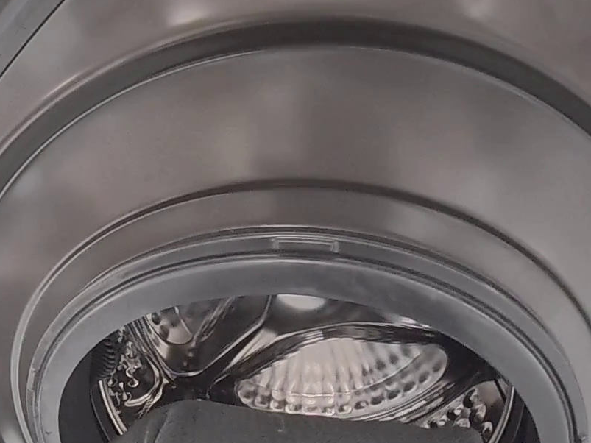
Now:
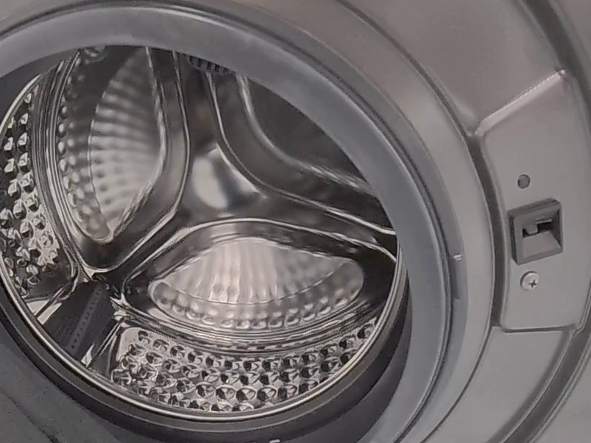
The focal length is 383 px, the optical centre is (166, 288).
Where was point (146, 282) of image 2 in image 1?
[231, 383]
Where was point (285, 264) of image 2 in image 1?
[373, 358]
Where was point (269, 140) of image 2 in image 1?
hidden
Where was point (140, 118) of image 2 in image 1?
hidden
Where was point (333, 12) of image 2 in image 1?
[505, 256]
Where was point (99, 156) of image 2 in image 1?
hidden
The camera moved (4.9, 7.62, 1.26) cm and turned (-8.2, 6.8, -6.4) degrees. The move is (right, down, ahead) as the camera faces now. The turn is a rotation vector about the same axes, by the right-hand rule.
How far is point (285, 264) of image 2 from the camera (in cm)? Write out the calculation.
Same point in image 1: (373, 358)
Lens distortion: too large to triangulate
Estimated depth ~ 47.2 cm
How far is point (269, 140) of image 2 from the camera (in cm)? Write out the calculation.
Same point in image 1: hidden, so can't triangulate
Estimated depth ~ 38.6 cm
